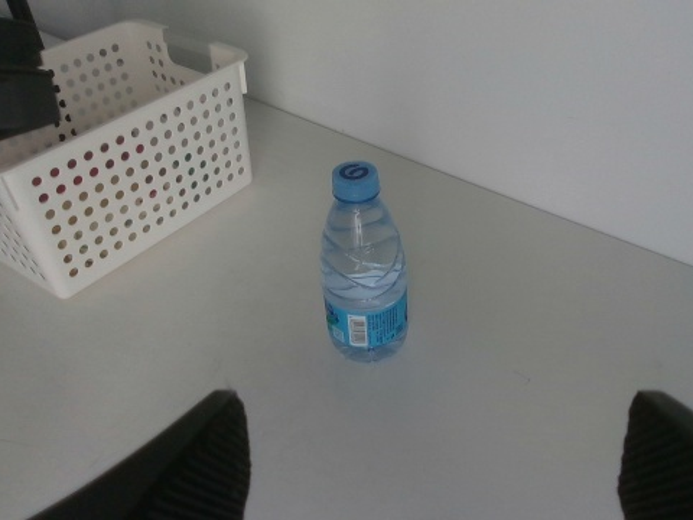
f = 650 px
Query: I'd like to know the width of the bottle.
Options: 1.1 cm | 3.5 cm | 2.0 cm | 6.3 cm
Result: 6.3 cm
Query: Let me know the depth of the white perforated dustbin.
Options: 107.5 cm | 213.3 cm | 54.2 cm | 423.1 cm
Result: 54.2 cm
